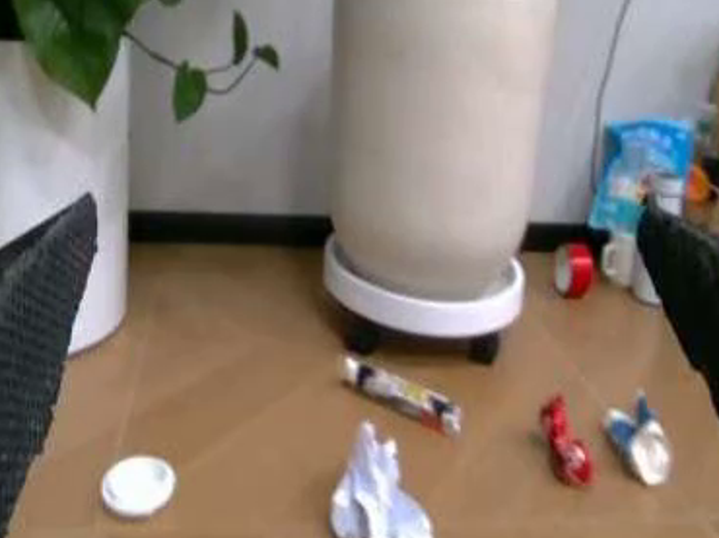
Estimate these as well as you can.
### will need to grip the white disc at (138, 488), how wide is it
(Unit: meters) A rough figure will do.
0.10m

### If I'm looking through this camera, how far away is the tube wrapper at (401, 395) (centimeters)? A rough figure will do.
Roughly 102cm from the viewpoint.

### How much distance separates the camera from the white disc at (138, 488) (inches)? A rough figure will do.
The white disc at (138, 488) sits about 32in away.

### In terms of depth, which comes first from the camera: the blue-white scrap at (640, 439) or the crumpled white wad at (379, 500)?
The crumpled white wad, it seems.

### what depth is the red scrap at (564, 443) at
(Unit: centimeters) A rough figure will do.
It's roughly 91cm from the lens.

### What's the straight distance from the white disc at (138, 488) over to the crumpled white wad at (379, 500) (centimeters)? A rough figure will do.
Somewhere around 32cm.

